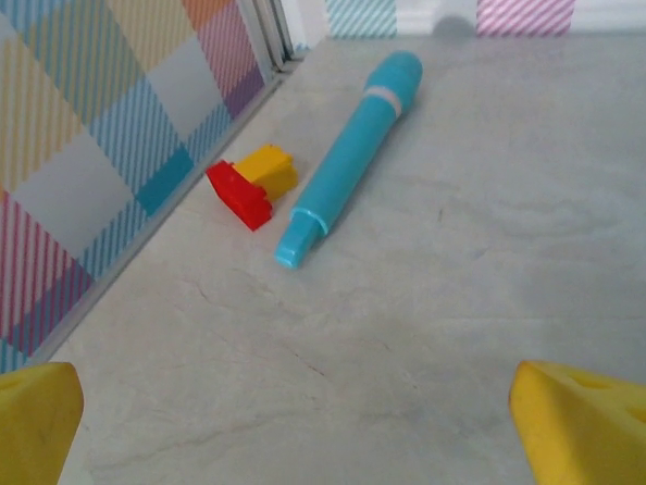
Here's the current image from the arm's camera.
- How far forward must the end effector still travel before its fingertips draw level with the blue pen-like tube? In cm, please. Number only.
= 24.9
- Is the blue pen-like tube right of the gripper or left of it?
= right
